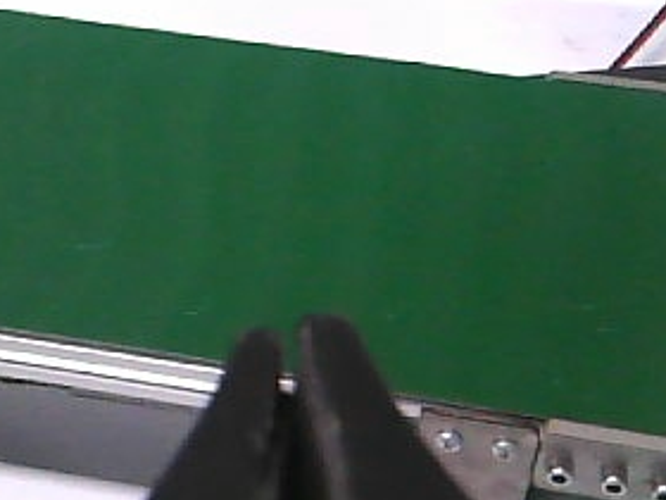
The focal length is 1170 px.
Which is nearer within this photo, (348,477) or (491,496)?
(348,477)

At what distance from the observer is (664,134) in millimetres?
416

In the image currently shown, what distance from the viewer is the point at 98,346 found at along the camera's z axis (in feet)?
1.14

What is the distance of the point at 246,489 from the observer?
0.277 feet

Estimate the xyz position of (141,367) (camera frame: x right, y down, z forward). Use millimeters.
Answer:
(-56, 34, 347)

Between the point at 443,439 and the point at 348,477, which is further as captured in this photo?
the point at 443,439

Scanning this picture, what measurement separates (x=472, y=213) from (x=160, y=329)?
110 millimetres

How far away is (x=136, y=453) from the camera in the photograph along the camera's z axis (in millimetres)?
382

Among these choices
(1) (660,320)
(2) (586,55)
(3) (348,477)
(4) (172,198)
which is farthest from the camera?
(2) (586,55)

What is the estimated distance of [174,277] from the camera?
0.36 m

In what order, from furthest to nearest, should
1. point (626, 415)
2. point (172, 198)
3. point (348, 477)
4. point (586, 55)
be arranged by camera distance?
point (586, 55)
point (172, 198)
point (626, 415)
point (348, 477)

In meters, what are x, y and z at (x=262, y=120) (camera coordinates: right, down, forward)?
(-0.025, -0.046, 0.413)

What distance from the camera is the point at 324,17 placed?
56.1cm

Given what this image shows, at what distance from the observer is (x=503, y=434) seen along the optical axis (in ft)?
1.11

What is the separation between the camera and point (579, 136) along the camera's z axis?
41.5 cm

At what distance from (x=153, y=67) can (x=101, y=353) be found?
126 mm

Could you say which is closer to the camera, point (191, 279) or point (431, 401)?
point (431, 401)

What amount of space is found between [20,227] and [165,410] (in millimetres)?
75

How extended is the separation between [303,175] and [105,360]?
0.307 ft

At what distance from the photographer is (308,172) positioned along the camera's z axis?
0.40m

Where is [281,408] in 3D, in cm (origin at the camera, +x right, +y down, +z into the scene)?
(-0.4, 1.3, 9.7)

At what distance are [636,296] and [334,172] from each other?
10.4 centimetres

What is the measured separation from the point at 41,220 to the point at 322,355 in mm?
286
